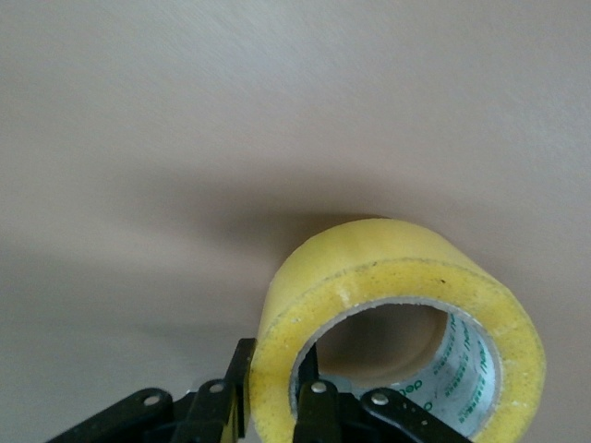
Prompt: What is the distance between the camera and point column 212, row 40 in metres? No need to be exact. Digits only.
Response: 0.14

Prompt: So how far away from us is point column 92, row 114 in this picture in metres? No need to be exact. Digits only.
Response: 0.15

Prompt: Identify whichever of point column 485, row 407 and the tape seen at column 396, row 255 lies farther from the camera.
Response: point column 485, row 407

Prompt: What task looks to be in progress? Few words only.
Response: Grasping a tape roll

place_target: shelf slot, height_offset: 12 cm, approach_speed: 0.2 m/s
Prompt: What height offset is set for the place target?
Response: The height offset is 12 cm.

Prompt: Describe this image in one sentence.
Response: A black gripper has its jaws around one side of a yellow roll of tape, against a plain pale surface.

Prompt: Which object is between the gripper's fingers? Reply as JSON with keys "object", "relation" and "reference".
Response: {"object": "roll of tape", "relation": "between", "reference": "gripper fingers"}

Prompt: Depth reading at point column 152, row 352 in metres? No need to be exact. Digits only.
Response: 0.18

